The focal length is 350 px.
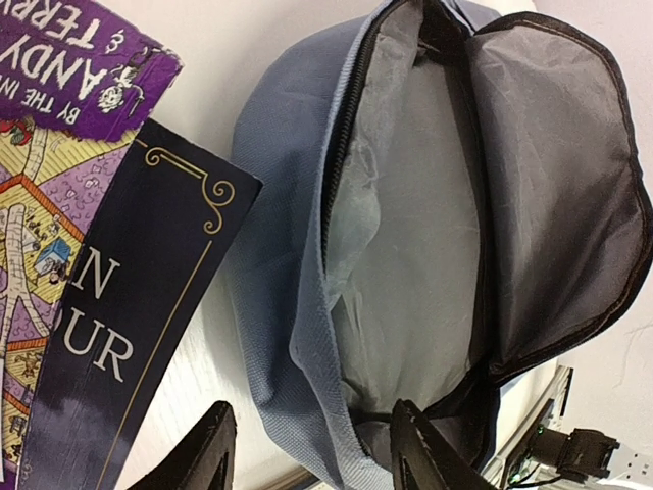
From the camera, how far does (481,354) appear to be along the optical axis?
0.24 meters

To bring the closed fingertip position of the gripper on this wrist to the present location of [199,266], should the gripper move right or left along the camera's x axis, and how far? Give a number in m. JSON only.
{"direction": "left", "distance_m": 0.036}

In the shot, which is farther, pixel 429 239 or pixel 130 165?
pixel 429 239

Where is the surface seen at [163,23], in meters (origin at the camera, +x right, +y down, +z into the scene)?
(-0.069, -0.096, 0.125)

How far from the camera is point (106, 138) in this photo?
0.240 ft

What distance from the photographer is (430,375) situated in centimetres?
21.1

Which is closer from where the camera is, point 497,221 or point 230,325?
point 230,325

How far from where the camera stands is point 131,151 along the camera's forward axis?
0.10 m

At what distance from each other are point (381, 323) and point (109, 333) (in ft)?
0.44

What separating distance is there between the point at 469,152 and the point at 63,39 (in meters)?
0.23

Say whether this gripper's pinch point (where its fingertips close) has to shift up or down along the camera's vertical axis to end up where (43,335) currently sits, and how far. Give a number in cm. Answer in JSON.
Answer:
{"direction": "up", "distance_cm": 2.8}

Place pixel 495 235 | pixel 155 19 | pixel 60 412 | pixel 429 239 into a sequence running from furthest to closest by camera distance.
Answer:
pixel 495 235 → pixel 429 239 → pixel 155 19 → pixel 60 412

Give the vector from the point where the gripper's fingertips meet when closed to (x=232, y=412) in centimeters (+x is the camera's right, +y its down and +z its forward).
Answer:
(-2.7, 0.2, 0.3)

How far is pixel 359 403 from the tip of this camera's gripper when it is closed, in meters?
0.08

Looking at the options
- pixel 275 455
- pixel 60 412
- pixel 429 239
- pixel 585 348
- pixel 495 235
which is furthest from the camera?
pixel 585 348

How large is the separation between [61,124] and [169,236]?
0.05m

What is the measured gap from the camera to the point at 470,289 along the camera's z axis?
233mm

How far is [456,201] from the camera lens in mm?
216

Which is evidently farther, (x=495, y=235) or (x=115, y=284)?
(x=495, y=235)

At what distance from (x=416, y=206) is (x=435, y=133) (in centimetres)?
5.1

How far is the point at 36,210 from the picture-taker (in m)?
0.06

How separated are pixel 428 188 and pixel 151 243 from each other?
0.16 m

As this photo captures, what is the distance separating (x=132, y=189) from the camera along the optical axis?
0.10m

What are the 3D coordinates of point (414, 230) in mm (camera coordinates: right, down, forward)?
(55, -5, 194)

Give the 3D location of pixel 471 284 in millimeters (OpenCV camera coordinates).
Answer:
(111, 33, 233)

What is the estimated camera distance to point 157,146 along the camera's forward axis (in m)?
0.10

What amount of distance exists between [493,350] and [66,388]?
274mm
